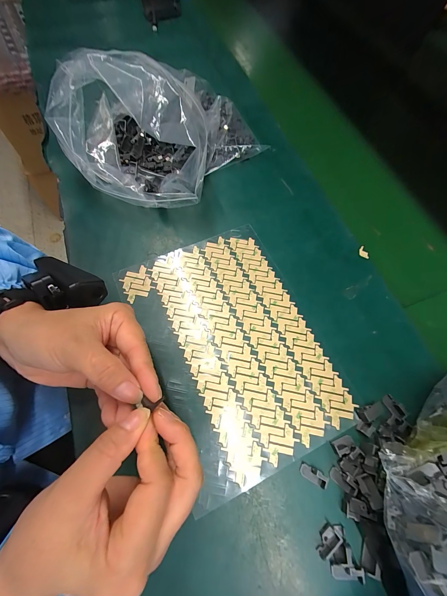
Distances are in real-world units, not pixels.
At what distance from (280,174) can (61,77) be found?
11.03 inches

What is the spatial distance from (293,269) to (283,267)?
0.038 ft

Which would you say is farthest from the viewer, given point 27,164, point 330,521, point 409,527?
point 27,164

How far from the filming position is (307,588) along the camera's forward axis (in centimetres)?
18.8

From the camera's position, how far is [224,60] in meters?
0.479

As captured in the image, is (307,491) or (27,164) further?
(27,164)

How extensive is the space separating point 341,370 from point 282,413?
0.074 meters

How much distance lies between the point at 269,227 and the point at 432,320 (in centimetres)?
22.1

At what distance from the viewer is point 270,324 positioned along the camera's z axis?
26.9cm

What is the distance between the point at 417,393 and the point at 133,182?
395mm

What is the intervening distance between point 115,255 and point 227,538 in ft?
0.962

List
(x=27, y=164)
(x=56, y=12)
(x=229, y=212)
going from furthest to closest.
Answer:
(x=27, y=164) > (x=56, y=12) > (x=229, y=212)

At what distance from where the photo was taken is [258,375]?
248mm

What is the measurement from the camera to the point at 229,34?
632mm

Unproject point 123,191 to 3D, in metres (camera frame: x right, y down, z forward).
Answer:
(-0.123, -0.131, 0.306)

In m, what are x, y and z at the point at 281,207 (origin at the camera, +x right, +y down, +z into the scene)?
(0.078, -0.122, 0.336)

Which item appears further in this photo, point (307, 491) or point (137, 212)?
point (137, 212)

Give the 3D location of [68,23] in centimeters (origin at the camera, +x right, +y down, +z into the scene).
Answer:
(-30.3, -53.9, 49.0)

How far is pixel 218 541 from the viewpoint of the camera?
0.199m

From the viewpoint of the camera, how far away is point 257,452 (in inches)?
8.76

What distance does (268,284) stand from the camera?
0.287 metres

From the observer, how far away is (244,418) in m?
0.233

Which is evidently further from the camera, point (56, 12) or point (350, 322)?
point (56, 12)
